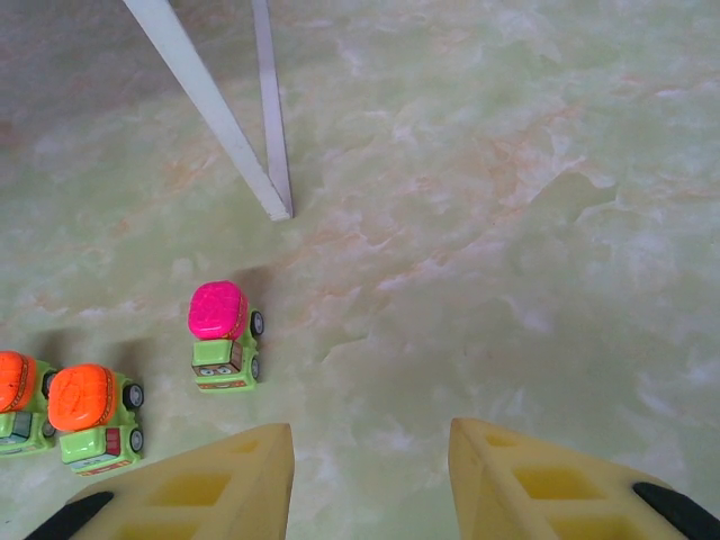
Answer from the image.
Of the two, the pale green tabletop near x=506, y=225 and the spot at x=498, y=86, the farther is the spot at x=498, y=86.
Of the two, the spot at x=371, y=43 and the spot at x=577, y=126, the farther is the spot at x=371, y=43.
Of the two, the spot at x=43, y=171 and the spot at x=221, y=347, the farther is the spot at x=43, y=171.
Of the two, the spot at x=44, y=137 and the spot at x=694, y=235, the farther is the spot at x=44, y=137.
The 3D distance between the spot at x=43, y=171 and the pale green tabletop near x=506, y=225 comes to 32 cm.
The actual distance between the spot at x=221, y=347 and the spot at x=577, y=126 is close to 24 cm.
